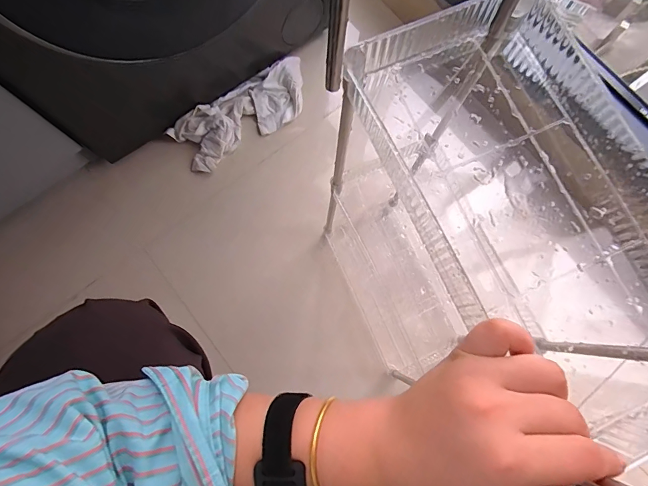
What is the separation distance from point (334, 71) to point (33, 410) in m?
0.31

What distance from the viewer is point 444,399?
225mm

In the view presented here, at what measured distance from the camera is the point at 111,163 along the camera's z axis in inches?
32.49

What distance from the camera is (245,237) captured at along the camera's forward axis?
829 mm

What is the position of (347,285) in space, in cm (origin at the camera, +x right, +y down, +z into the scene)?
(4.8, 8.7, 78.2)

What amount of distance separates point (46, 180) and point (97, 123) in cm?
23.3

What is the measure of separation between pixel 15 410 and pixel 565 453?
0.33 meters

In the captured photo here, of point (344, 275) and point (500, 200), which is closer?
point (500, 200)

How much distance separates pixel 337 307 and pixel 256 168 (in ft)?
1.15

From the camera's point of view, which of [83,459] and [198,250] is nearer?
[83,459]

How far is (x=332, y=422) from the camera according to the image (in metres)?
0.26

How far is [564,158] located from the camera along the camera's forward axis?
30.9 centimetres

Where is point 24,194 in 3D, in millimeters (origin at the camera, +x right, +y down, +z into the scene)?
(-658, -106, 834)

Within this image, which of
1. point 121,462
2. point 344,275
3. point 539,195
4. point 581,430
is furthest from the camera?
point 344,275

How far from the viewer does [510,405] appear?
206 mm

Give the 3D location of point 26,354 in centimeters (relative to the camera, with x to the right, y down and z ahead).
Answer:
(-30.3, 11.3, 38.6)

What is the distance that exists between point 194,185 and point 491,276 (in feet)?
2.26

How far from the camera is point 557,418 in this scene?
8.07 inches

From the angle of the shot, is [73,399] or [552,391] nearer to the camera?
[552,391]

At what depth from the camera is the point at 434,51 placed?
1.076 feet

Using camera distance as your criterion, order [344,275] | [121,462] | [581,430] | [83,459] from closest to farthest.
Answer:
[581,430] → [83,459] → [121,462] → [344,275]

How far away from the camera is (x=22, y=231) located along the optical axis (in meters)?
0.85

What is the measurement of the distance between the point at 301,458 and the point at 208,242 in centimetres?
63.3
